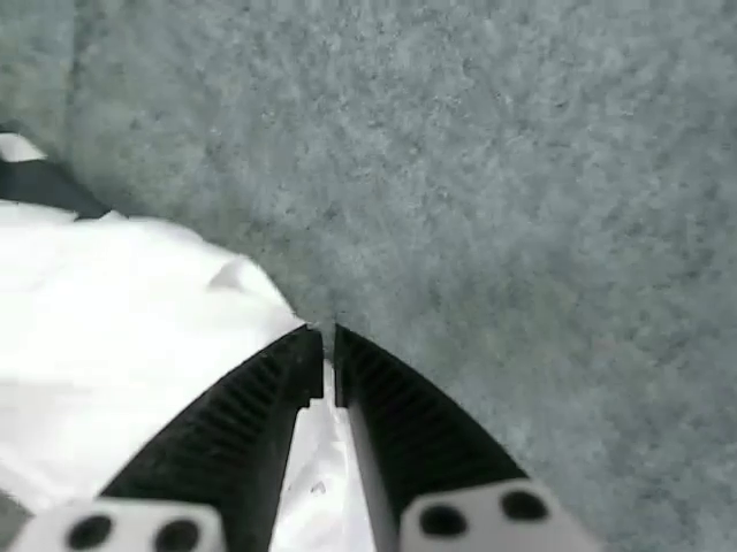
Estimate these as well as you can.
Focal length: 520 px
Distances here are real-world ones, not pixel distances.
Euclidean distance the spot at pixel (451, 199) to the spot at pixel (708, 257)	81 millimetres
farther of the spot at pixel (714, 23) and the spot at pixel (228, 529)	the spot at pixel (714, 23)
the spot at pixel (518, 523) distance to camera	74 millimetres
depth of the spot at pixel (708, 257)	161 millimetres
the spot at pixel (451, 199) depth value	156 millimetres
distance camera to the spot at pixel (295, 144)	153 millimetres
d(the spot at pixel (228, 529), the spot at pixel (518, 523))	41 millimetres
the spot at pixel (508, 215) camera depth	157 millimetres
